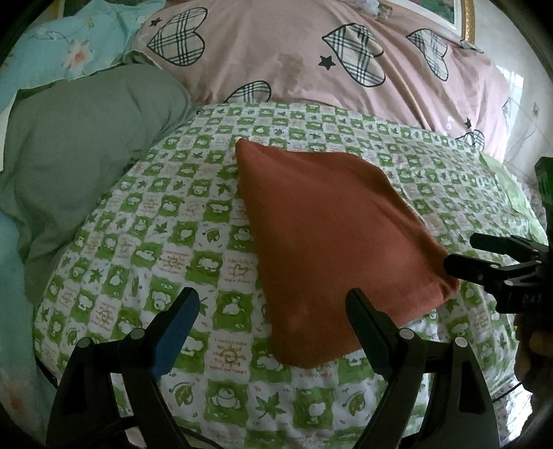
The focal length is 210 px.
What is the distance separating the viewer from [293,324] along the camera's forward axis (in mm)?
167

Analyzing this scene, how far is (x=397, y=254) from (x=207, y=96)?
0.603m

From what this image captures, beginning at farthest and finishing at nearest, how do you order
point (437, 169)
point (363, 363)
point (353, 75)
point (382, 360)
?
point (353, 75) → point (437, 169) → point (363, 363) → point (382, 360)

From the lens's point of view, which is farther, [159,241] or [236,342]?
[159,241]

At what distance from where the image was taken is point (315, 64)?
0.417 meters

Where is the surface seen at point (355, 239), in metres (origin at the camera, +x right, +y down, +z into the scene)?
(0.091, 0.008, 0.219)

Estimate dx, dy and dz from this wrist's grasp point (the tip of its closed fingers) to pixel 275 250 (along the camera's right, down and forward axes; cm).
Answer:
(0.3, -1.7, 7.1)

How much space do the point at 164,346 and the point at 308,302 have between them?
0.131 metres

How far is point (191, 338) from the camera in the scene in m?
0.179

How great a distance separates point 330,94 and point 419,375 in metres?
0.630

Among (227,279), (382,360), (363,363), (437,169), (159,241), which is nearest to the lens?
(382,360)

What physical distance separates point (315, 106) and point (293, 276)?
1.671 feet

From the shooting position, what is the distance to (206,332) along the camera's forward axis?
18.6 centimetres

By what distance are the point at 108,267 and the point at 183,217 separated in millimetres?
133

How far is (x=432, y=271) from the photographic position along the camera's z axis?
20.7 centimetres

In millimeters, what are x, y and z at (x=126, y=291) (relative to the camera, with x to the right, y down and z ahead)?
(-174, 71, 204)

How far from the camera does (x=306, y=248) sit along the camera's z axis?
8.06 inches

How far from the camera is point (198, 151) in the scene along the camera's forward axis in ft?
1.310

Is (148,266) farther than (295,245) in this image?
Yes

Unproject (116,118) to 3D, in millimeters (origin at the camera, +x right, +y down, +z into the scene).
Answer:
(-305, -222, 289)

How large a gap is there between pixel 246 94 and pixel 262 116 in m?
0.113

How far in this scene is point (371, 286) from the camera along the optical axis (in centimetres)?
18.8

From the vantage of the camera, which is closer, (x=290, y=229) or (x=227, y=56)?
(x=290, y=229)

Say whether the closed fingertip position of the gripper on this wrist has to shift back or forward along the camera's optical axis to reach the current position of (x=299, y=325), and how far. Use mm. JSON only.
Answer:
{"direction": "forward", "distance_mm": 36}

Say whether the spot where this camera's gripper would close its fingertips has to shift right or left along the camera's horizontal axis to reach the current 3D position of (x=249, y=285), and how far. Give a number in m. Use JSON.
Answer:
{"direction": "left", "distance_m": 0.024}

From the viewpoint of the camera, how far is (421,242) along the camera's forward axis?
0.749 ft

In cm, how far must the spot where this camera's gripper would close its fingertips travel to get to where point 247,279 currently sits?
10.4
